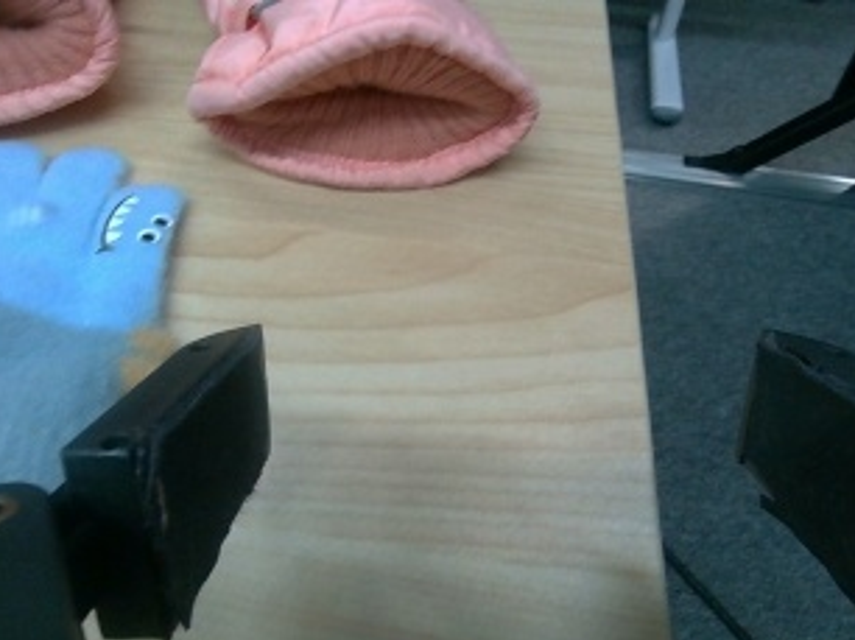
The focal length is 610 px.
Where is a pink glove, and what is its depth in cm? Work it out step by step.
Pixel: (364, 93)
Opposite edges: (191, 95), (535, 95)
Apparent size = 535 - 191 = 344 px
True size ≈ 9.8 cm
Distance from the camera = focal length * true size / apparent size = 610 * 9.8 / 344 = 17.4 cm
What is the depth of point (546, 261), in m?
0.17
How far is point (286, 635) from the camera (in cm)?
10.5
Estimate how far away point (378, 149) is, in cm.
18.2
